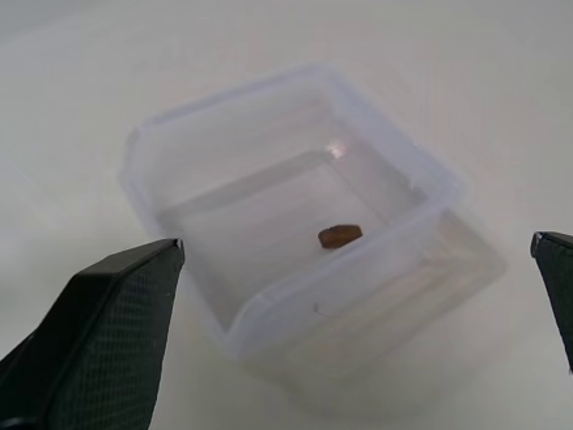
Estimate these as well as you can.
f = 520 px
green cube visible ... N
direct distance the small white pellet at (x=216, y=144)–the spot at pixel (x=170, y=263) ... not in this picture
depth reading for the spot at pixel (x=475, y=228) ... 0.240 metres
